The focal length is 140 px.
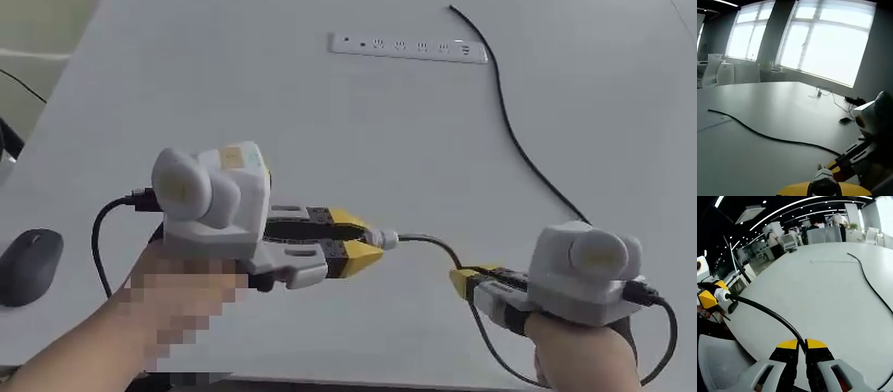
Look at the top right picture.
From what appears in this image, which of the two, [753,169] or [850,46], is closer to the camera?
[753,169]

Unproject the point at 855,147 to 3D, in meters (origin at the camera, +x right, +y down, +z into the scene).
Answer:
(0.121, 0.100, 0.242)

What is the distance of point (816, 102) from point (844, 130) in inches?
19.92

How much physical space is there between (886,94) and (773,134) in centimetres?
44.8

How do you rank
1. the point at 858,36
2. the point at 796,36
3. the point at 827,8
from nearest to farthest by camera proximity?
the point at 858,36 < the point at 827,8 < the point at 796,36

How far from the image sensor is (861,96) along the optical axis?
2150 mm

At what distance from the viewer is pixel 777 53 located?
10.320ft

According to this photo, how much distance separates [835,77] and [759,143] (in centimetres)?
225.5

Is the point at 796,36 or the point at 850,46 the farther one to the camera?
the point at 796,36

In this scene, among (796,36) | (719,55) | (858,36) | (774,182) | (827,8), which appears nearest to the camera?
(774,182)

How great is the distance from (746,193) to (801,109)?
0.708m

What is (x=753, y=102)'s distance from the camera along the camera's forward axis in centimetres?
86.2

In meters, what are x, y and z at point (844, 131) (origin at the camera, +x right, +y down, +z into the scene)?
(0.276, 0.185, 0.714)

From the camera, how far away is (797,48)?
289.5cm

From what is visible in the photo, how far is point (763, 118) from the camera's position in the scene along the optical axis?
0.663 metres

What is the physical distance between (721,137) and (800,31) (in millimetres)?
2911

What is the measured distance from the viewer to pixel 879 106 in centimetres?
19.6

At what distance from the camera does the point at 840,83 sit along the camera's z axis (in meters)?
2.354

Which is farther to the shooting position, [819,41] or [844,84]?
[819,41]

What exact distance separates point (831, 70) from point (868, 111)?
7.950 ft

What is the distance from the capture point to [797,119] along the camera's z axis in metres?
0.740

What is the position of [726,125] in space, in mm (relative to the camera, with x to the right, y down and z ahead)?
(-293, 103, 520)

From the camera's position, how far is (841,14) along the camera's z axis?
2302 millimetres
